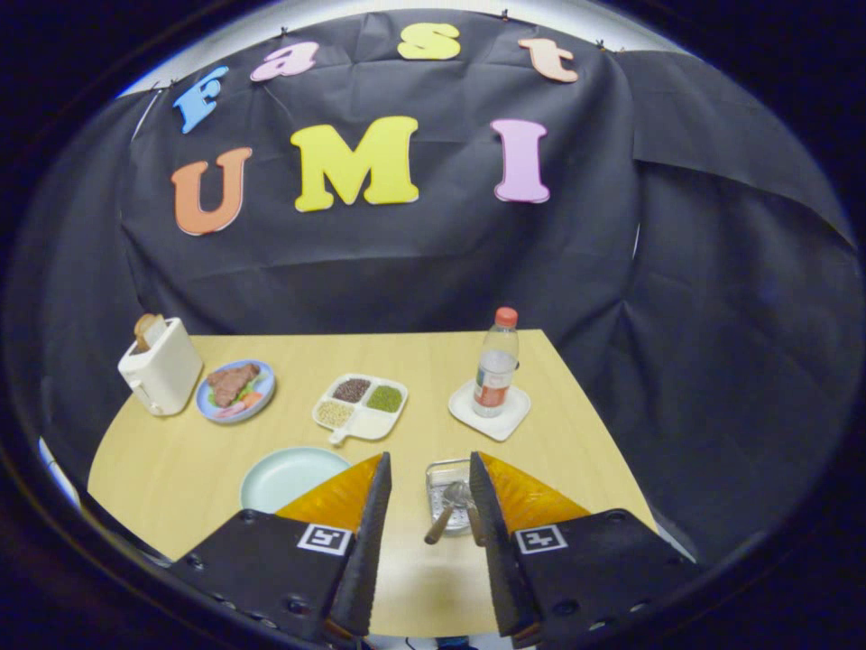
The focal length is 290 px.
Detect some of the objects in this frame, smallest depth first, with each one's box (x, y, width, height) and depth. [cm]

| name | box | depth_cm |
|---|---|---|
| light green plate | [240, 447, 110, 66] | 35.2 |
| clear plastic bottle | [472, 307, 47, 111] | 41.5 |
| white divided tray | [312, 374, 96, 73] | 47.4 |
| cooked steak | [207, 363, 53, 44] | 48.5 |
| blue plate | [195, 359, 80, 64] | 52.4 |
| colorful letter | [290, 116, 129, 96] | 60.5 |
| colorful letter | [491, 119, 58, 84] | 67.6 |

